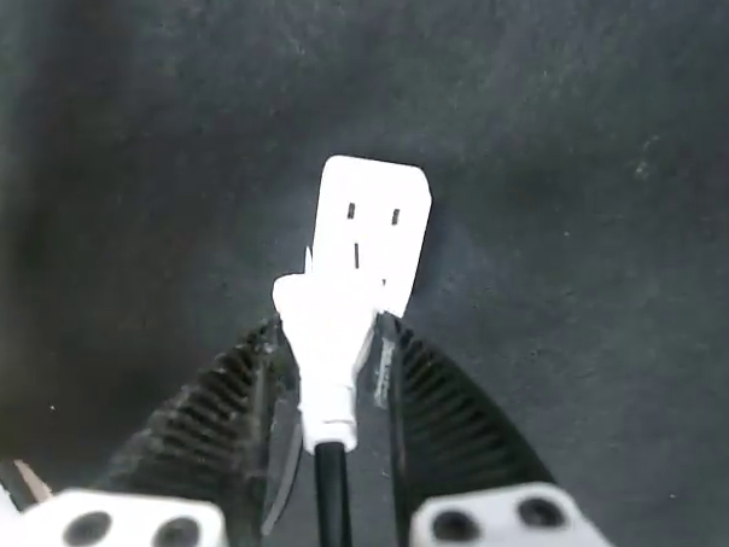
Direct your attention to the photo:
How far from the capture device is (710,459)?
0.22m

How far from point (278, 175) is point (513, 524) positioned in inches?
4.62

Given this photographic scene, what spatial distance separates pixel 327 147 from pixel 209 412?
0.283ft

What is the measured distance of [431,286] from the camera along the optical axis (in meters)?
0.18

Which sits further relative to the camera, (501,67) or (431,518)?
(501,67)

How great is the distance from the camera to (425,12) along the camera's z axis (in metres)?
0.14

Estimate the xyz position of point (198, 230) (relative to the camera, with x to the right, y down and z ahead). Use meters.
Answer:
(-0.053, -0.014, 0.173)

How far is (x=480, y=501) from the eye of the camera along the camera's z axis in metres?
0.08

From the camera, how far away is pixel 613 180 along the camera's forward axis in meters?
0.16

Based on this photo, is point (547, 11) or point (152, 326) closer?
point (547, 11)

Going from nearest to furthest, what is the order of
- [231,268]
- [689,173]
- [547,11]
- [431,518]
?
[431,518] → [547,11] → [689,173] → [231,268]

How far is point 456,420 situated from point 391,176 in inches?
3.02

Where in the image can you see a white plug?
[328, 312]

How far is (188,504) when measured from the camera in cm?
7.7

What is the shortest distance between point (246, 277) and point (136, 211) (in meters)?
0.04

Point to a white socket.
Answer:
[373, 215]

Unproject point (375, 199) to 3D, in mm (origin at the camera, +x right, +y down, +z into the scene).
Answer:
(3, -20, 152)

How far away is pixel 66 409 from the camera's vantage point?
0.721 feet

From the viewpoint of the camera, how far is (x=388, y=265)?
15.6cm
